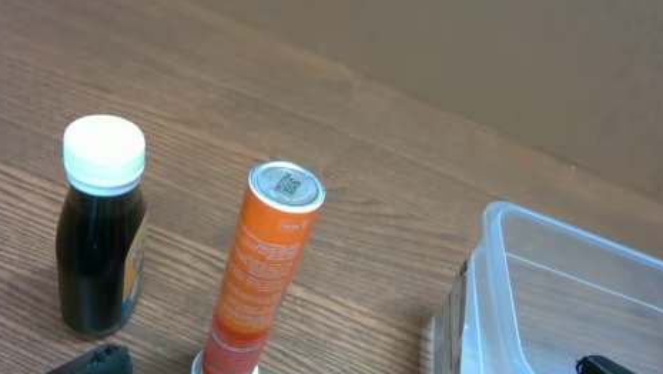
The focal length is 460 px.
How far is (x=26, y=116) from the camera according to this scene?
1.161 feet

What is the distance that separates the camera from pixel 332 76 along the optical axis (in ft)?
1.903

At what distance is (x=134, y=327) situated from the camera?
9.87 inches

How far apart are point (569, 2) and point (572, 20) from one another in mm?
21

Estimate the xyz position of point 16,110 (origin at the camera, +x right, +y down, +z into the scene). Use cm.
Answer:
(-23.3, -5.6, 35.4)

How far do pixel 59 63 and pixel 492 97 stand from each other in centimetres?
47.7

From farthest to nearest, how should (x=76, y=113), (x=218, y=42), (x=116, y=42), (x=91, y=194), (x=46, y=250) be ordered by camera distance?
(x=218, y=42)
(x=116, y=42)
(x=76, y=113)
(x=46, y=250)
(x=91, y=194)

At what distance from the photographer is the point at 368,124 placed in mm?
515

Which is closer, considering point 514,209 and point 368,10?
point 514,209

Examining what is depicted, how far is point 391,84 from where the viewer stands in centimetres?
61.5

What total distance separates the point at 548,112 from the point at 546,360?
361 millimetres

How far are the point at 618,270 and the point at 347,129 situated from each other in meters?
0.287

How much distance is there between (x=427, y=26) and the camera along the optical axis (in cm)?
56.6

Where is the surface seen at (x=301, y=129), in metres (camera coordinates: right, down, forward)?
(-0.029, -0.056, 0.462)

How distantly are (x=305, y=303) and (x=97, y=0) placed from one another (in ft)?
1.446

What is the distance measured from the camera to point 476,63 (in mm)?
574

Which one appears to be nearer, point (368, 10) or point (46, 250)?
point (46, 250)

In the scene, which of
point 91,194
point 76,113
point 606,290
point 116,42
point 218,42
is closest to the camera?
point 91,194

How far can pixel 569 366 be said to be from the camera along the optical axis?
0.325 m

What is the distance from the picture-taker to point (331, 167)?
428mm

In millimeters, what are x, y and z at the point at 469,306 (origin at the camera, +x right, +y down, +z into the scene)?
(71, 61, 231)

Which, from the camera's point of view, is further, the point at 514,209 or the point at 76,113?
the point at 76,113

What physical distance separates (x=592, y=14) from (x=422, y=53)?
194 millimetres
